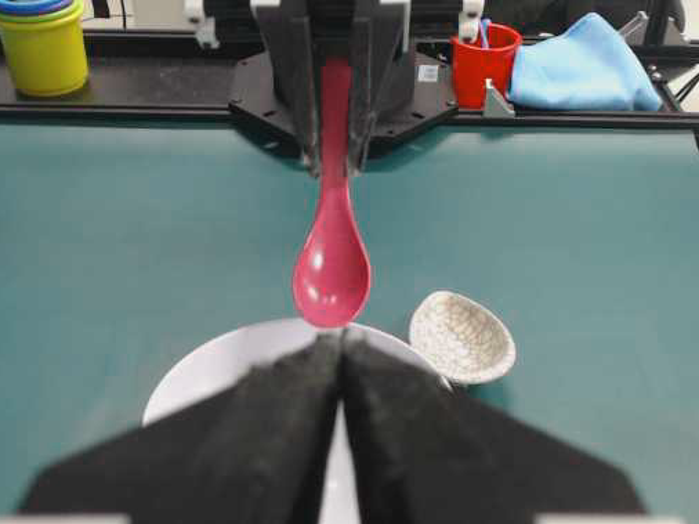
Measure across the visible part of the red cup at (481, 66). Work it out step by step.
Real span ~ 5.1 cm
Edges: (452, 66), (511, 66)
Span in the image = 511 - 452 = 59 px
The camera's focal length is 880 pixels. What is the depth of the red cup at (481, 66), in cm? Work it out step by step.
Depth = focal length * real span / span in the image = 880 * 5.1 / 59 = 76.1 cm
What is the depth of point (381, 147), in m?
0.695
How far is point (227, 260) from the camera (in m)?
0.591
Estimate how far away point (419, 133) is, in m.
0.714
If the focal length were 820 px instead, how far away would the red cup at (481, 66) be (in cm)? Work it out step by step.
Depth = focal length * real span / span in the image = 820 * 5.1 / 59 = 70.9 cm
